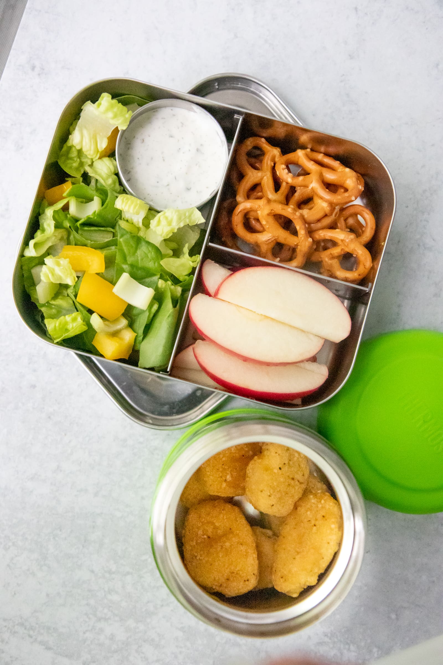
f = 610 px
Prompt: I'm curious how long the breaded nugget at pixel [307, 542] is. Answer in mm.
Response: 47

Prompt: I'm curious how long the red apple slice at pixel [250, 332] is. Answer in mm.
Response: 61

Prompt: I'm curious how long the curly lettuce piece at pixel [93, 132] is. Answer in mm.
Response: 40

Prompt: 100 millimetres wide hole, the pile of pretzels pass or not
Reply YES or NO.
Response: YES

